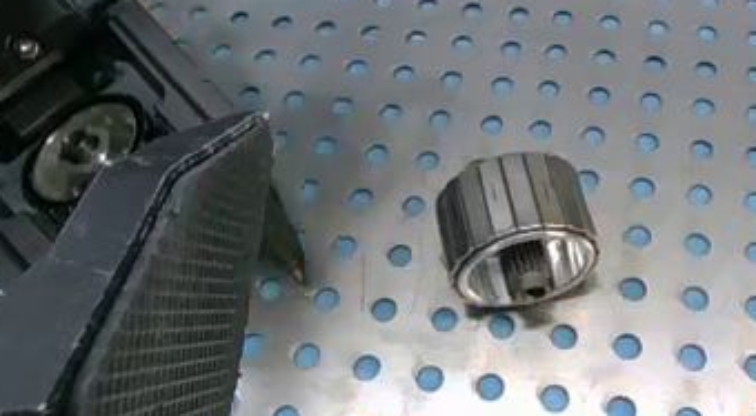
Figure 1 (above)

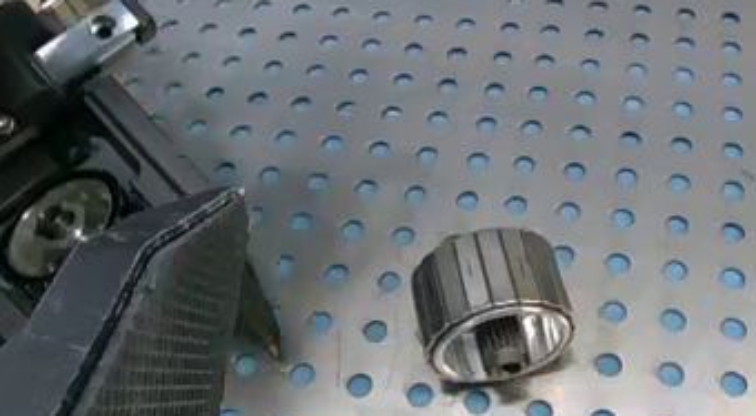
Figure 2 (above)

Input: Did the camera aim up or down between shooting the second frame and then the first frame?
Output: Down.
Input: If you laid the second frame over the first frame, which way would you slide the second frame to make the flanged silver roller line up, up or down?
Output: Up.
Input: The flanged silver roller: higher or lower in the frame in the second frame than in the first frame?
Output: Lower.
